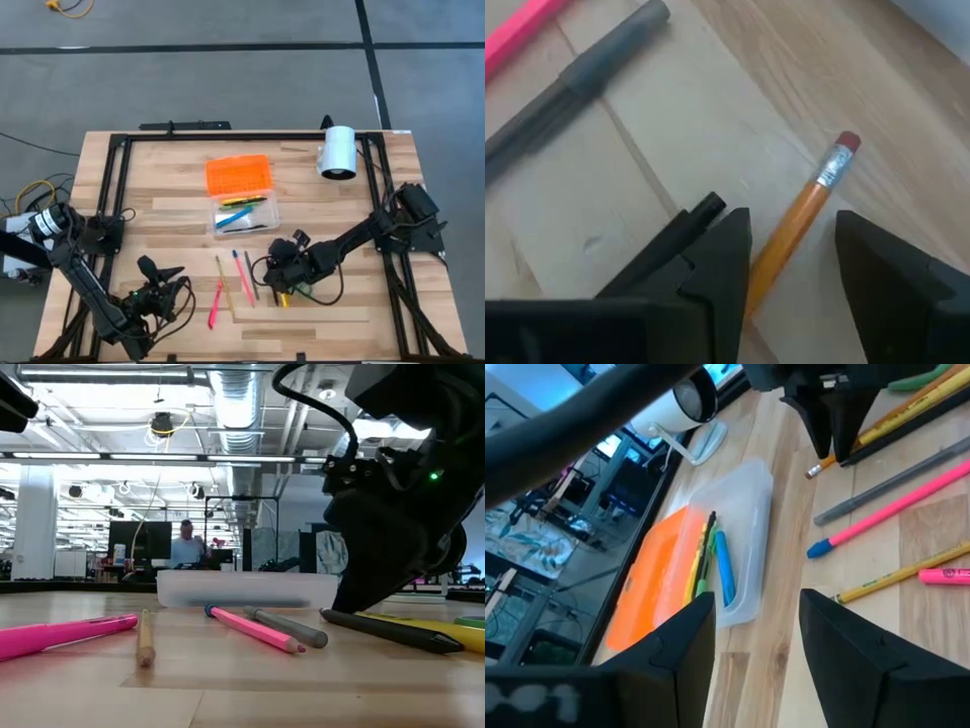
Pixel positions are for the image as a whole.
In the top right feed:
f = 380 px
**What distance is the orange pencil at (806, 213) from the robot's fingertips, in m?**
0.004 meters

